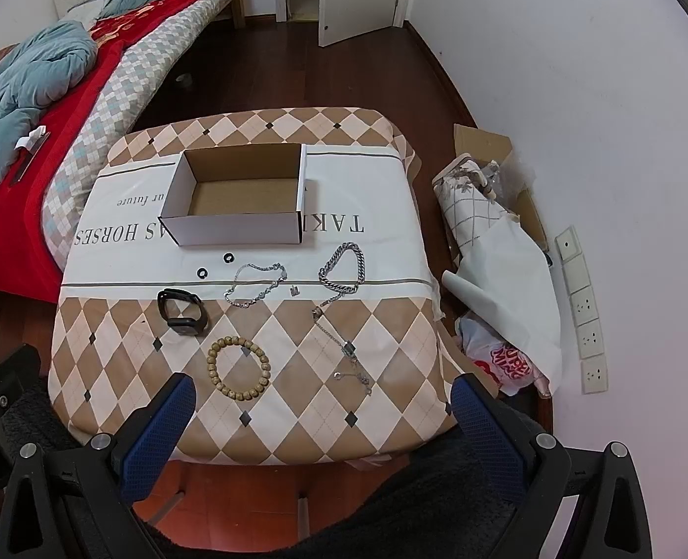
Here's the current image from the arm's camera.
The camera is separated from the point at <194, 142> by 465 millimetres.
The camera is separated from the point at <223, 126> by 483 millimetres.
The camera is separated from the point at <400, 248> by 413 millimetres.
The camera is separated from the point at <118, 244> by 376 millimetres.
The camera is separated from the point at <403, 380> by 343 millimetres.
